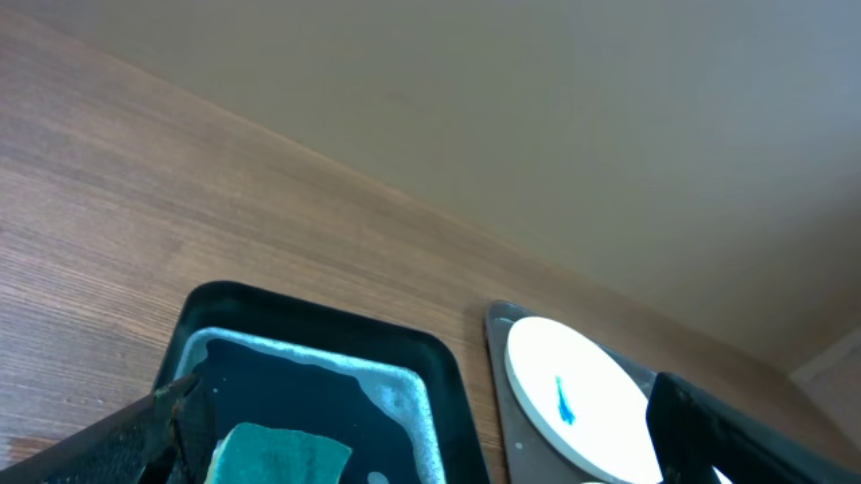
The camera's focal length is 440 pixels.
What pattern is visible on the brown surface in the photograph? The brown surface displays a streaked wood-grain pattern.
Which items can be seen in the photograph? The photograph shows a dark tray with a teal cloth-like item and whitish foam-like residue, a grey tray with a white plate, a brown surface, a plain wall, and black gripper fingers.
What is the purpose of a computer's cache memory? Cache memory stores frequently used data close to the processor so that it can be accessed more quickly.
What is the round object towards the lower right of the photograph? A white plate
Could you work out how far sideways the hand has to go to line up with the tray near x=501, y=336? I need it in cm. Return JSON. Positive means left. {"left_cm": -7.2}
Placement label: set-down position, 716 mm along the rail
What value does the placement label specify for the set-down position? The placement label specifies a set-down position of 716 mm.
